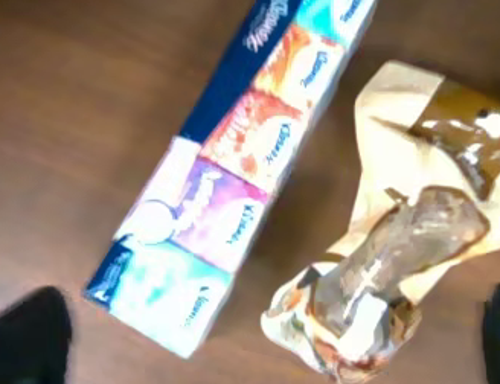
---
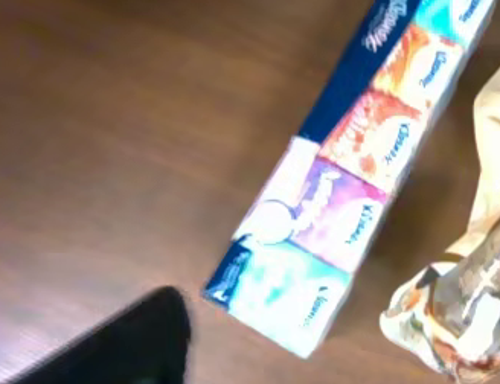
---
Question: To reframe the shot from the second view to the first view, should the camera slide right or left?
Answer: Right.

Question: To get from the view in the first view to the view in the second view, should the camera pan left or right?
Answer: Left.

